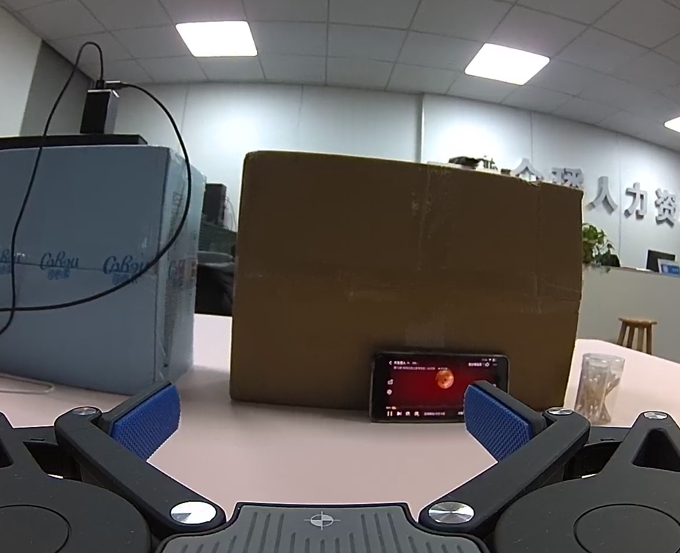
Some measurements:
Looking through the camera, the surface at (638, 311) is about 273.1 centimeters away.
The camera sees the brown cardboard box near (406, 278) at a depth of 49.8 centimeters.
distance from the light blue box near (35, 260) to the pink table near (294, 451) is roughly 37.4 centimeters
